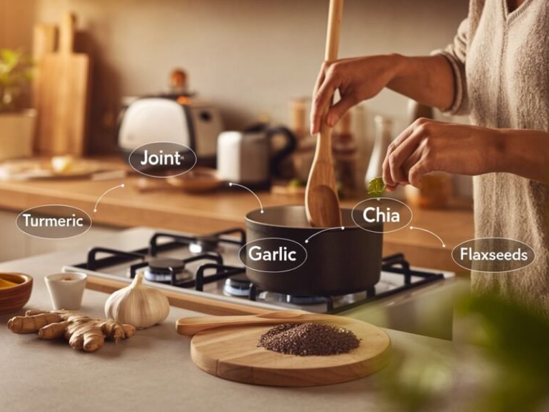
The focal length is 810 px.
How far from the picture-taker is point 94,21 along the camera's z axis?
132 inches

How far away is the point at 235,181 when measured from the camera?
8.69 ft

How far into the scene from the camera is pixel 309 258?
1.18 meters

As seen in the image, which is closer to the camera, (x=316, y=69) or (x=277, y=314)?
(x=277, y=314)

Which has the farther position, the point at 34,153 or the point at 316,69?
the point at 34,153

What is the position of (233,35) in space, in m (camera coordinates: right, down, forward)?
(-0.15, -0.63, 3.00)

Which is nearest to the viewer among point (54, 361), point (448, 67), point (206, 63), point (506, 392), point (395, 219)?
point (506, 392)

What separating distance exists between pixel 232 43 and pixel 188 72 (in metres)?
0.24

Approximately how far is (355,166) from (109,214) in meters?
0.79

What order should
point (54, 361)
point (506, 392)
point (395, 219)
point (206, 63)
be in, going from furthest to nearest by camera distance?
point (206, 63) > point (395, 219) > point (54, 361) > point (506, 392)

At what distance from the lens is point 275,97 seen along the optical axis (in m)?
2.94

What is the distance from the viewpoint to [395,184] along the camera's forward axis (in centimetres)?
106

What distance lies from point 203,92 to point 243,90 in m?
0.19

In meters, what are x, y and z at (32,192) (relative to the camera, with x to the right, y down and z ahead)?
(-0.78, -0.04, 2.64)

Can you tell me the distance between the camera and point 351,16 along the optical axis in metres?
2.69

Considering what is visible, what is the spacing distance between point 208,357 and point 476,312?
0.77m

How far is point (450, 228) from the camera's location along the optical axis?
83.3 inches

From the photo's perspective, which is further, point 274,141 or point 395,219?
point 274,141

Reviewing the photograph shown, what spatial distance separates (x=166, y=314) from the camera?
3.82ft

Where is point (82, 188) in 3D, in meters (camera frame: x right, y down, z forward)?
(-0.63, -0.06, 2.66)

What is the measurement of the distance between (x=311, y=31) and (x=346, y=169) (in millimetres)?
540

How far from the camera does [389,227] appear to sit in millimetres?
2155

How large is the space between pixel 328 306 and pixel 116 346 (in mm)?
332
